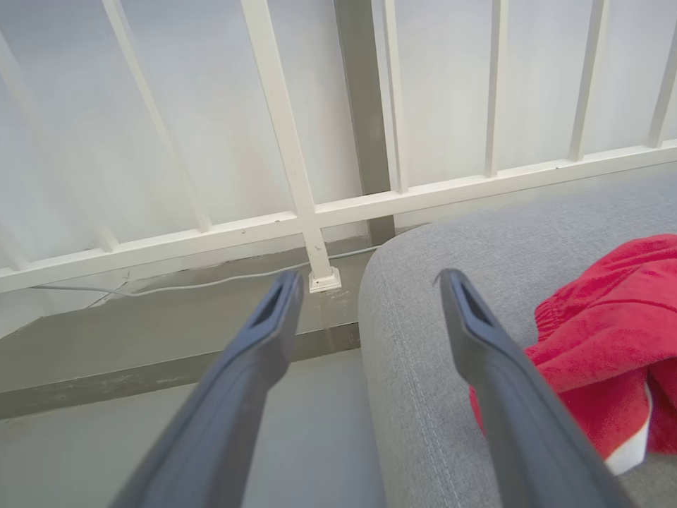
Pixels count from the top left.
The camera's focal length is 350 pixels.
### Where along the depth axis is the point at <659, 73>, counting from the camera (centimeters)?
69.3 centimeters

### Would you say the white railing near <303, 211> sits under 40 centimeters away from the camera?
no

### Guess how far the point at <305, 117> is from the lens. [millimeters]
830 millimeters

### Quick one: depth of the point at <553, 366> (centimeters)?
14.2 centimeters

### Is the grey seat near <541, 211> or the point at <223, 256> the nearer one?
the grey seat near <541, 211>

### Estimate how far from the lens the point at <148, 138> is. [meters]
0.823 meters

